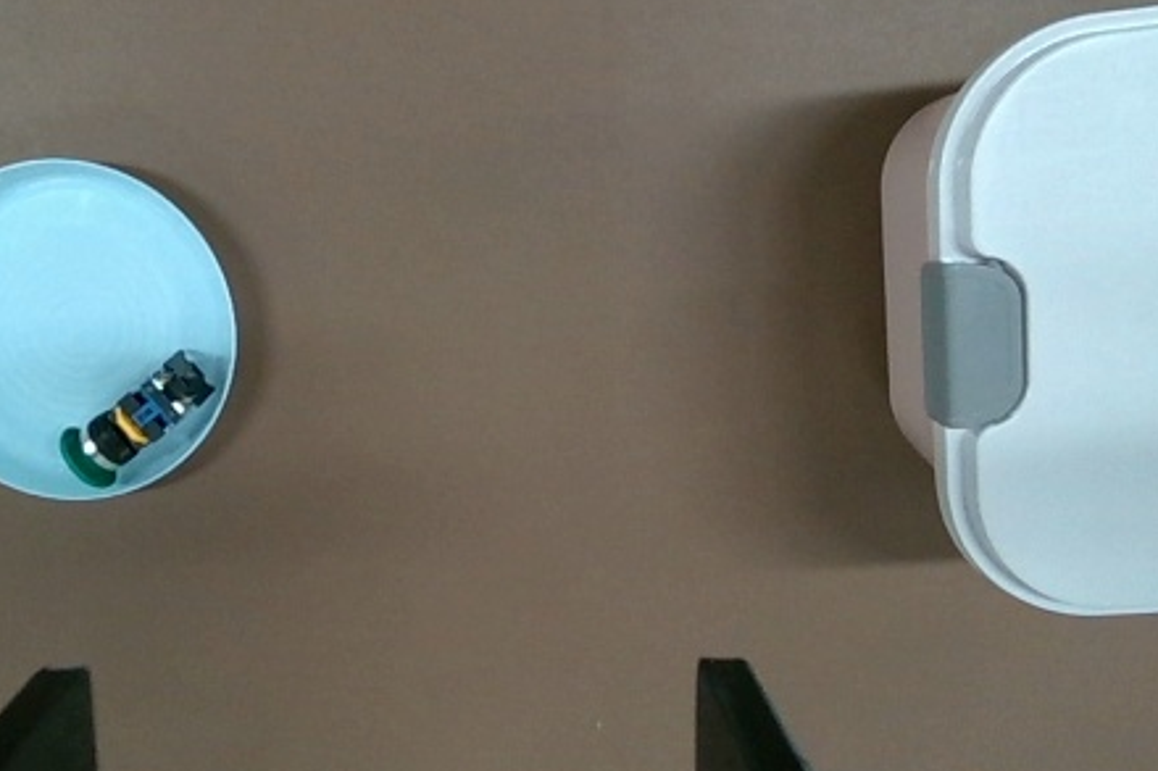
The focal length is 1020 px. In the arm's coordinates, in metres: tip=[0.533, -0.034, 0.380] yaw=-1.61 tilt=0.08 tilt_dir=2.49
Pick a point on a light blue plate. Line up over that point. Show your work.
Light blue plate: pixel (56, 277)
Spot straight below the gripper: (481, 299)
Gap right in the picture ≈ -0.230 m
Gap up in the picture ≈ 0.016 m
Picture right, in the arm's axes = (cos(yaw), sin(yaw)) = (cos(-1.61), sin(-1.61)) = (-0.039, -0.999)
Picture up, in the arm's axes = (-sin(yaw), cos(yaw)) = (0.999, -0.039)
Move = gap right × picture right + gap up × picture up = -0.230 × (-0.039, -0.999) + 0.016 × (0.999, -0.039) = (0.025, 0.229) m
New position = tip + move = (0.533, -0.034) + (0.025, 0.229) = (0.558, 0.195) m
Distance to move = √(0.025² + 0.229²) = 0.230 m
Lined up before moving (within 0.02 m)? 0.230 ≥ 0.02, so no
